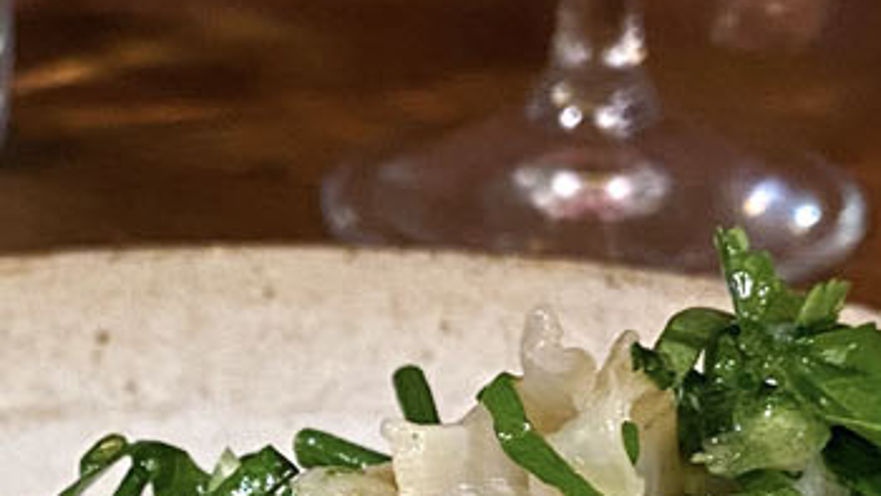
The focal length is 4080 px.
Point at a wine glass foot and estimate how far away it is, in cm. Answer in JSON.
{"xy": [597, 197], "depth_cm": 47.8}
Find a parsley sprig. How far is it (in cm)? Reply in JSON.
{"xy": [859, 421], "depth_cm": 32.4}
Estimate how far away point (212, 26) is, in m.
0.561
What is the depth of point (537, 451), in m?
0.321
